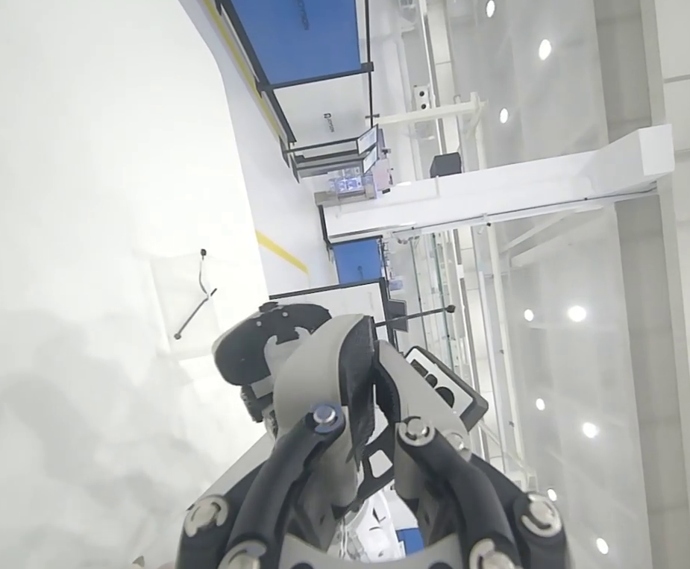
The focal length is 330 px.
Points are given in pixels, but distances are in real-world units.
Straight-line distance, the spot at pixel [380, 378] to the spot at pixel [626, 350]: 13.5 feet.
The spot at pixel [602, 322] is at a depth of 10.7 feet.
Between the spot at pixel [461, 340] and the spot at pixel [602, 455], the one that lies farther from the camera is the spot at pixel [461, 340].
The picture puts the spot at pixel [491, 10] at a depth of 14.3 feet.
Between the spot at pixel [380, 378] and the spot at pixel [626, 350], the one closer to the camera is the spot at pixel [380, 378].
